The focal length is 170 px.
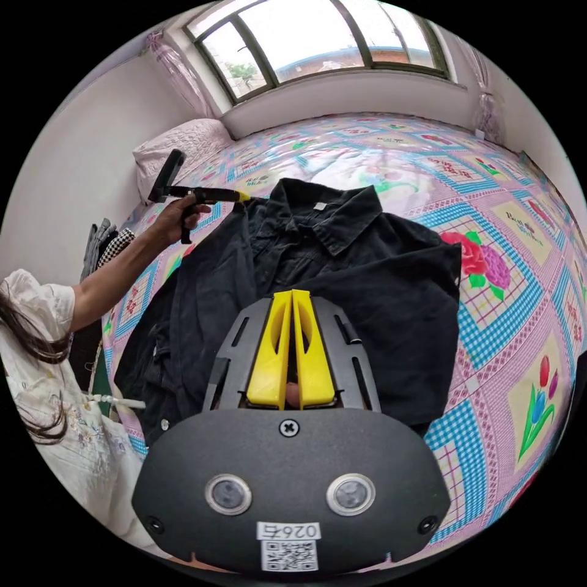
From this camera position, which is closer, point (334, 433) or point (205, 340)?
point (334, 433)

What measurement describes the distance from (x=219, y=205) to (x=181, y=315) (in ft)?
1.488

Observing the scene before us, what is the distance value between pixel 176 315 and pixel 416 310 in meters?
0.399

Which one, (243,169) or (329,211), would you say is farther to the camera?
(243,169)

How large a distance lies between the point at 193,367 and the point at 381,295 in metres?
0.294

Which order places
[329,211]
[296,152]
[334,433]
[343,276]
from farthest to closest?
1. [296,152]
2. [329,211]
3. [343,276]
4. [334,433]

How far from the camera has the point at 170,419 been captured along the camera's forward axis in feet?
0.698

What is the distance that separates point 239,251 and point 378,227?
0.887 ft

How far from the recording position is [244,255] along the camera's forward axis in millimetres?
329

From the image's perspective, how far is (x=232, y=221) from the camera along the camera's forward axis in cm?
41.1

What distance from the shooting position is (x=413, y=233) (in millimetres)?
236

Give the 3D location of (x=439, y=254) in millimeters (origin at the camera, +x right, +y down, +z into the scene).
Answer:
(210, -62, 190)

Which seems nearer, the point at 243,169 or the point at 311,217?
the point at 311,217

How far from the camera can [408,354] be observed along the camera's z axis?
0.541 feet

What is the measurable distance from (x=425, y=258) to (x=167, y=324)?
0.465 metres

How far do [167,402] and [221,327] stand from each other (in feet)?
0.618

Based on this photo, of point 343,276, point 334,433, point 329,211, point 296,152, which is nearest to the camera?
point 334,433

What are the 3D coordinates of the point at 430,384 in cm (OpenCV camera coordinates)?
(15.1, 9.4, 13.8)

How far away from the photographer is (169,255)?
1.697 feet

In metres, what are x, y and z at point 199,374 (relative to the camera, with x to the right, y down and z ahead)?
(-0.141, 0.116, 0.224)

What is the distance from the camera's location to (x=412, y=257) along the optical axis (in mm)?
205

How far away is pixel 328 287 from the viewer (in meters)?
0.231

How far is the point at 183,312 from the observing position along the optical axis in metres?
0.297
